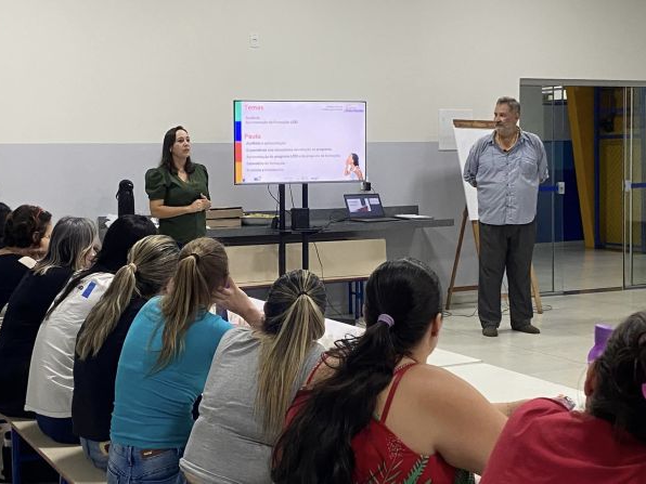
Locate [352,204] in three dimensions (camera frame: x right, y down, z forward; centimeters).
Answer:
(25, -32, 805)

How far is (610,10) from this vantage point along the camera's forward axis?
945 cm

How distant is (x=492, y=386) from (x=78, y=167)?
482 cm

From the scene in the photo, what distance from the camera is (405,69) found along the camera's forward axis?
27.6 feet

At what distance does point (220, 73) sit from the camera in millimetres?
7695

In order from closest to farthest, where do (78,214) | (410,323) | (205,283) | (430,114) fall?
1. (410,323)
2. (205,283)
3. (78,214)
4. (430,114)

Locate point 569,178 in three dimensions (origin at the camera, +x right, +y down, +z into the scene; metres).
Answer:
(3.44, -0.89, 13.46)

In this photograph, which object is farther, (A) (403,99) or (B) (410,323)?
(A) (403,99)

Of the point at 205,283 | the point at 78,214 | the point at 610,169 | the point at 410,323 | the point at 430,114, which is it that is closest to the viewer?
the point at 410,323

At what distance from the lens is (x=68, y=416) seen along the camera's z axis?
353 cm

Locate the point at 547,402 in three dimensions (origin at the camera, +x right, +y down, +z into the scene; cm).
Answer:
(41, 29, 176)

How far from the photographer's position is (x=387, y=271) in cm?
219

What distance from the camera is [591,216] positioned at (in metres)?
13.2

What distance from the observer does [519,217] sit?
7302 millimetres

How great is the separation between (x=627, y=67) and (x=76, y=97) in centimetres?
546

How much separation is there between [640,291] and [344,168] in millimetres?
3772

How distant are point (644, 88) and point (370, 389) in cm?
866

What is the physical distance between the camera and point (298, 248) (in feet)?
25.4

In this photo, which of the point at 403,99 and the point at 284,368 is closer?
the point at 284,368

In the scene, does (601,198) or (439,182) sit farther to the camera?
(601,198)

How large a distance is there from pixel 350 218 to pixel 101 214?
80.2 inches

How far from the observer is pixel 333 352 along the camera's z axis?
226 centimetres

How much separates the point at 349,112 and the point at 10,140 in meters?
2.58
